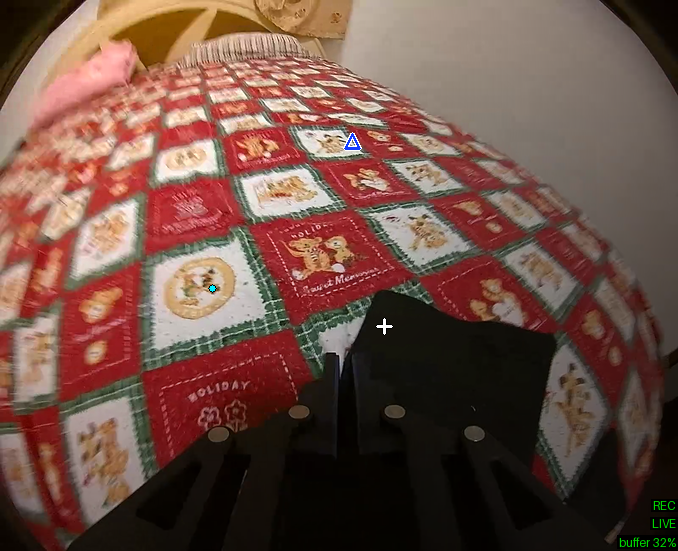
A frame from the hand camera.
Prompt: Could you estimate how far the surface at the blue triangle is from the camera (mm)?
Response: around 328 millimeters

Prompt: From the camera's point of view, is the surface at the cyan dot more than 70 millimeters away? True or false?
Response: true

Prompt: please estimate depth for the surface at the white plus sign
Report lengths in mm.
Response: around 152 millimeters

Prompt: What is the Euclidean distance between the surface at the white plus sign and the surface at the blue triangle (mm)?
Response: around 293 millimeters

